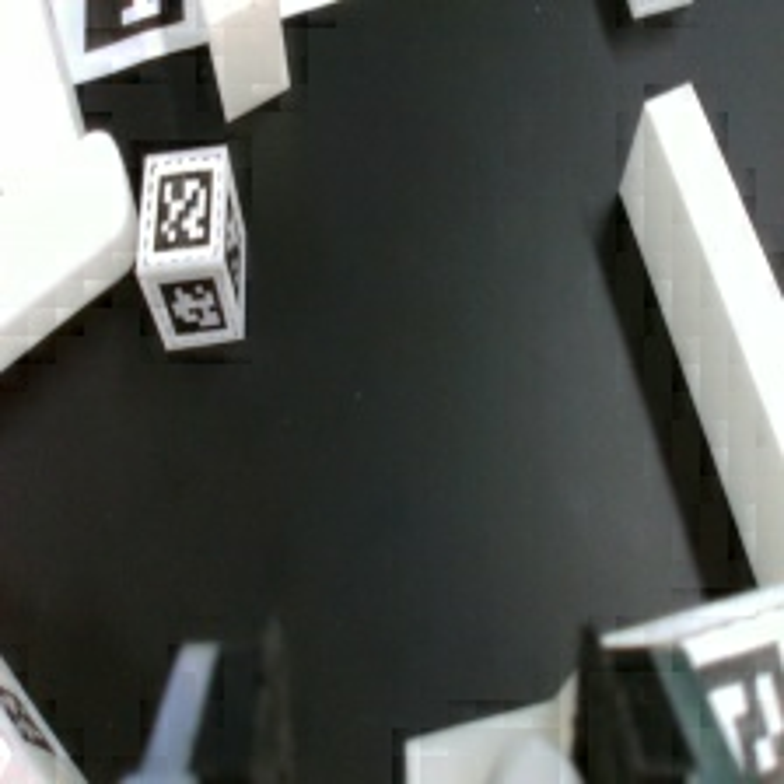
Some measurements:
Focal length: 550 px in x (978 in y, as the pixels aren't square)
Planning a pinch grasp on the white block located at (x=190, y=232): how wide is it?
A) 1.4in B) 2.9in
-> A) 1.4in
